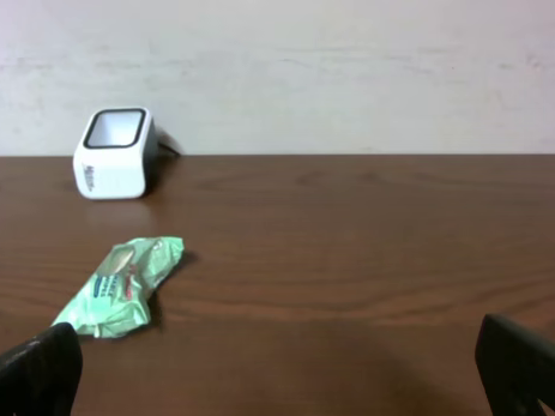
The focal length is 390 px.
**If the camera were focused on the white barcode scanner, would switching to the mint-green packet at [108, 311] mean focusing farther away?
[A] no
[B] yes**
[A]

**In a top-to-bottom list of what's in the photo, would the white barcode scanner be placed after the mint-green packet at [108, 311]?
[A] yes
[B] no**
[B]

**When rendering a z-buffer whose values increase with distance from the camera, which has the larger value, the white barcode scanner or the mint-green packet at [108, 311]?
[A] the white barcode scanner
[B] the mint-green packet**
[A]

